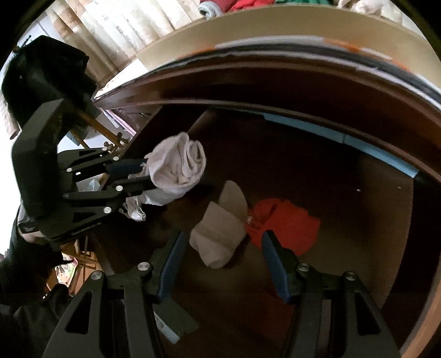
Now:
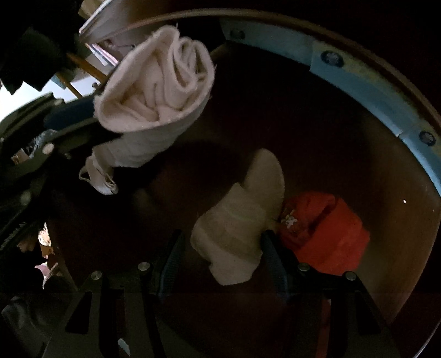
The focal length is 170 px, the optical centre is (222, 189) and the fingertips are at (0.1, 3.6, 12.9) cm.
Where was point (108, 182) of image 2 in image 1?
[140, 212]
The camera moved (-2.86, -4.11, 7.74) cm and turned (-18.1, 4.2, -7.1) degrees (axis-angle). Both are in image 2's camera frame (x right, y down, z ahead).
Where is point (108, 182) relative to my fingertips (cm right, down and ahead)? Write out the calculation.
Same point in image 1: (140, 212)
Lens distortion: too large to triangulate
Depth by eye: about 12.0 cm
Right of the camera: about -9.7 cm
Down from the camera: about -0.6 cm
From the fingertips = (right, down, depth) - fingertips = (-9.7, -0.6, 12.0) - (0.1, 3.6, 12.9) = (-9.8, -4.2, -0.9) cm
Between the fingers? no
